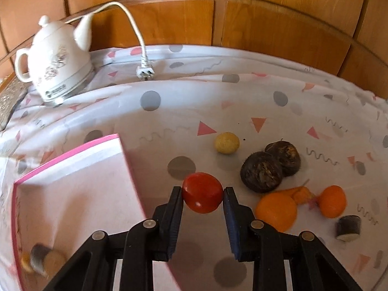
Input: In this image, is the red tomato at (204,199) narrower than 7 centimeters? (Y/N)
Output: Y.
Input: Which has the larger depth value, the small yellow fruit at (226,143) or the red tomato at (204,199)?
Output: The small yellow fruit.
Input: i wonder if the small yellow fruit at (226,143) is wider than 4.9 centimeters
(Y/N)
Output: N.
